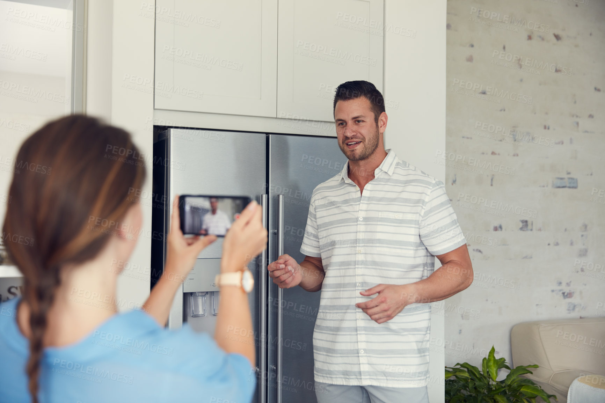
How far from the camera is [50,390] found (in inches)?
24.4

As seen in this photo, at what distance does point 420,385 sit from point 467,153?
6.69 feet

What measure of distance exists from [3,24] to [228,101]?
38.4 inches

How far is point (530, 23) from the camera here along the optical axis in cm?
359

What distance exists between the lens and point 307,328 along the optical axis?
2141 mm

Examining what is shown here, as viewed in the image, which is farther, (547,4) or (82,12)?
(547,4)

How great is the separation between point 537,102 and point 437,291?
2509 mm

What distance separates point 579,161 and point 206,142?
301cm

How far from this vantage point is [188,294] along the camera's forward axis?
2.02m

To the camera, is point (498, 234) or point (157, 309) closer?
point (157, 309)

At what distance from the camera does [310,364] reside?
213 centimetres

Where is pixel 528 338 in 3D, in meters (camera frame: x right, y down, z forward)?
(1.52, 0.92, 3.30)

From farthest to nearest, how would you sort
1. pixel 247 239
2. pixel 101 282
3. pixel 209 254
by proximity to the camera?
pixel 209 254, pixel 247 239, pixel 101 282

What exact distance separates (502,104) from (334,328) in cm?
241

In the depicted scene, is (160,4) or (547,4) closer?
(160,4)

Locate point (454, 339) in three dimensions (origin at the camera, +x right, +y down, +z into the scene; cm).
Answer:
(101, 92, 327)

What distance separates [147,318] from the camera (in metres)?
0.67

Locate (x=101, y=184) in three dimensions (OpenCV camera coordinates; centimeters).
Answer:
(-26, -2, 64)

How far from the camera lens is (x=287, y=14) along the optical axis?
2.26 meters

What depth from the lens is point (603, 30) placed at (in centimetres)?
384

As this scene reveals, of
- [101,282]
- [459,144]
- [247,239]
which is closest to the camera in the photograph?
[101,282]

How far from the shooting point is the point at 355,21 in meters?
2.39

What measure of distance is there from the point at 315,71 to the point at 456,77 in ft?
4.74
